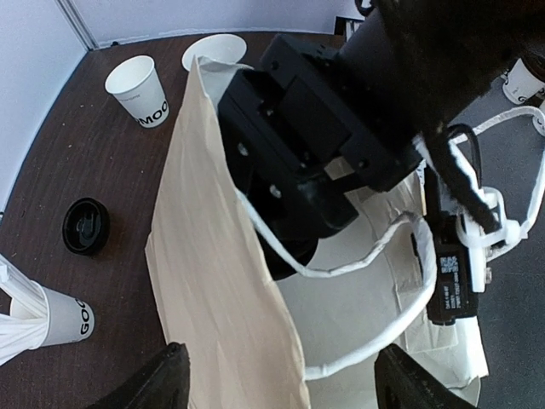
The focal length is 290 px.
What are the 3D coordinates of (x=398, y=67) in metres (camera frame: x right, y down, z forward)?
(0.040, -0.049, 0.082)

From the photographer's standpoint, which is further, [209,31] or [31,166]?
[209,31]

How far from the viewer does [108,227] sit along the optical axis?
382 millimetres

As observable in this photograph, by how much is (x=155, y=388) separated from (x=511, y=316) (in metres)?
0.465

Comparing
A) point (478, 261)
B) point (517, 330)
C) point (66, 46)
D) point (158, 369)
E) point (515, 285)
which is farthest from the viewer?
point (66, 46)

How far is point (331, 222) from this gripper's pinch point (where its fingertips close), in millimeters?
52

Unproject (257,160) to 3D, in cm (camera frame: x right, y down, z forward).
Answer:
(-0.8, -2.0, 10.6)

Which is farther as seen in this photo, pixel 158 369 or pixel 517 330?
pixel 517 330

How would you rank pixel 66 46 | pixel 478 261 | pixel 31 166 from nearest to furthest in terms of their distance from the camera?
pixel 478 261
pixel 31 166
pixel 66 46

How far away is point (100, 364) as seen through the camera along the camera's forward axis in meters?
0.325

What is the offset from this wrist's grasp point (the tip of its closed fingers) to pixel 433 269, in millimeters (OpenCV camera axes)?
(63, -29, 14)

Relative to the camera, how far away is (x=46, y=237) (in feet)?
1.319

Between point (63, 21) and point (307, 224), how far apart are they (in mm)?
895

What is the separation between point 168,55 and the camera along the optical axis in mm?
544

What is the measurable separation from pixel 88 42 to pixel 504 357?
3.877 ft

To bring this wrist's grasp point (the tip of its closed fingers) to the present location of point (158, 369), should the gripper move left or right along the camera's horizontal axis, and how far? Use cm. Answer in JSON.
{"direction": "left", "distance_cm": 3.8}

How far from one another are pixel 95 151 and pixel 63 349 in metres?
0.359

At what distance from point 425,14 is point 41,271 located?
58.8cm

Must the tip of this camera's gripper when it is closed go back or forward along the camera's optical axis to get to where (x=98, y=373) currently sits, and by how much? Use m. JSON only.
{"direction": "forward", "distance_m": 0.227}

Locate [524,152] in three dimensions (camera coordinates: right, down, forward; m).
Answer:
(0.473, -0.117, 0.408)

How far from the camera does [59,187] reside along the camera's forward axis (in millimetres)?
438

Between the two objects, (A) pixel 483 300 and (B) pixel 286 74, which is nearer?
(B) pixel 286 74

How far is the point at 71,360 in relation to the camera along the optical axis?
326mm

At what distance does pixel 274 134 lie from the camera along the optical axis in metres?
0.094

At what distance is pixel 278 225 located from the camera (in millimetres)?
116

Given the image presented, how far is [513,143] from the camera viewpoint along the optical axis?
1.362 feet

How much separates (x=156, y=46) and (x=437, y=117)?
2.294 ft
